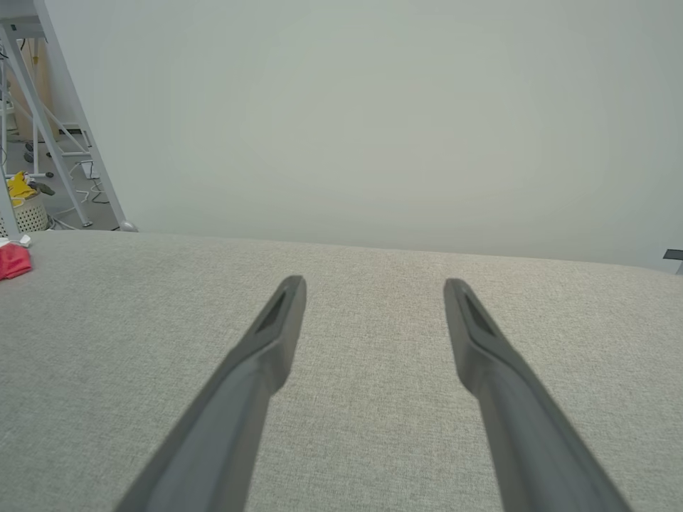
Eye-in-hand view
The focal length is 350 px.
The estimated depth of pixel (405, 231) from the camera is sixty-eight centimetres.
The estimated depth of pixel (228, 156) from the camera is seventy centimetres.
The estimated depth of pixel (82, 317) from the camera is thirty-six centimetres.
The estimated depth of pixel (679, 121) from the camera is forty-seven centimetres.
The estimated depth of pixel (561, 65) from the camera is forty-eight centimetres.
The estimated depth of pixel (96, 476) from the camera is twenty-three centimetres.
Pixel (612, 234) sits fifty-eight centimetres from the camera.
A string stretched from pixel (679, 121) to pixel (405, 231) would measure forty-six centimetres.
